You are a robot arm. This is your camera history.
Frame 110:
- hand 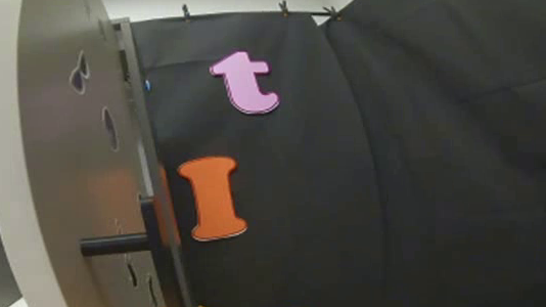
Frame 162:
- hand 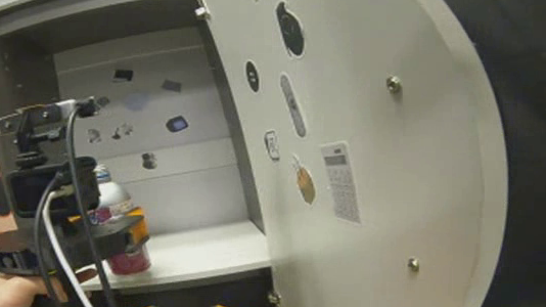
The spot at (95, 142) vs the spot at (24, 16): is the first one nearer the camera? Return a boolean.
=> false
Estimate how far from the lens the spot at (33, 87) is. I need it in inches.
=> 21.8 inches
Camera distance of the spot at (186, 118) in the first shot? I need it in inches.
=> 34.6 inches
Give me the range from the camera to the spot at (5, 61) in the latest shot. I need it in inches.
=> 17.0 inches
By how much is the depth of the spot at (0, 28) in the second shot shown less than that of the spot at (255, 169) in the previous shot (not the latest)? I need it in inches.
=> 20.1 inches
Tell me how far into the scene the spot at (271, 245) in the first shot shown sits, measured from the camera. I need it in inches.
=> 35.2 inches
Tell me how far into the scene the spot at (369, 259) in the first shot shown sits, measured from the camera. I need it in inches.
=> 38.4 inches
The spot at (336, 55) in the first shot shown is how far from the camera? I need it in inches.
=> 43.9 inches
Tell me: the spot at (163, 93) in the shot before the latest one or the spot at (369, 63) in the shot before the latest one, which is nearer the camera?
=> the spot at (163, 93) in the shot before the latest one
